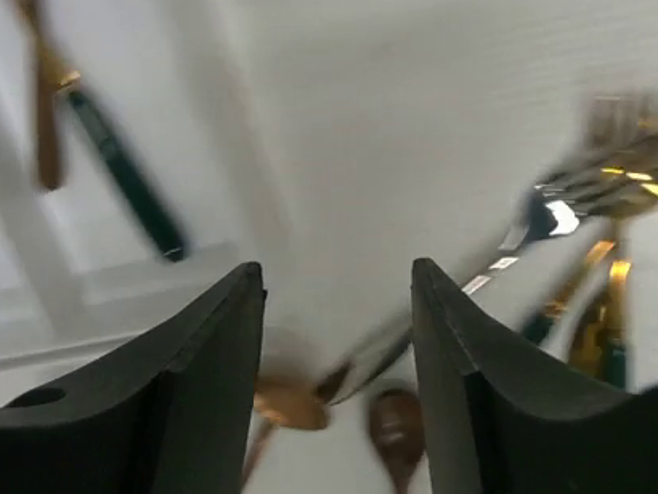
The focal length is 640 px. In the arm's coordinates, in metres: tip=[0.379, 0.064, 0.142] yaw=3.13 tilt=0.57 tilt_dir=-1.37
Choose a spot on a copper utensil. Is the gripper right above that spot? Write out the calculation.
Copper utensil: at (393, 417)
Going straight down, the gripper lands at: (385, 150)
Error right in the picture ~ 0.004 m
Error up in the picture ~ -0.126 m
Picture right, in the arm's axes = (cos(yaw), sin(yaw)) = (cos(3.13), sin(3.13)) = (-1.000, 0.012)
Picture up, in the arm's axes = (-sin(yaw), cos(yaw)) = (-0.012, -1.000)
Move = error right * picture right + error up * picture up = 0.004 * (-1.000, 0.012) + (-0.126) * (-0.012, -1.000) = (-0.002, 0.126) m
New position = tip + move = (0.379, 0.064) + (-0.002, 0.126) = (0.377, 0.190) m
Distance to move = sqrt((-0.002)**2 + 0.126**2) = 0.126 m
Lined up (within 0.02 m)? 0.126 >= 0.02, so no
